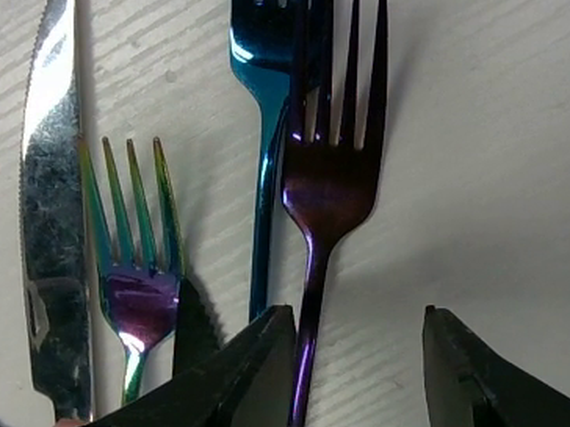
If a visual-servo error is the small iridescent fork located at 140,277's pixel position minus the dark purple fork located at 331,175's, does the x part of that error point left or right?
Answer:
Left.
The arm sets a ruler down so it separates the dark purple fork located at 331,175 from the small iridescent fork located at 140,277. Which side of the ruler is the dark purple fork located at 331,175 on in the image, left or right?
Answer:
Right.
